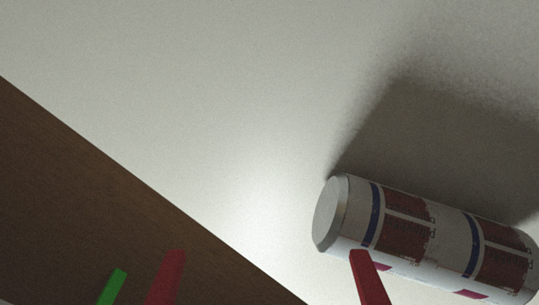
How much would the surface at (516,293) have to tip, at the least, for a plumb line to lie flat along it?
70 degrees
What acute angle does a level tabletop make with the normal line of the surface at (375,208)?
19 degrees
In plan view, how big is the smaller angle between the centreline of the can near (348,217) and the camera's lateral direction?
16 degrees
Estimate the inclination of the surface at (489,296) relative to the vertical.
90 degrees
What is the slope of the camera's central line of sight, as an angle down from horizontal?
46 degrees
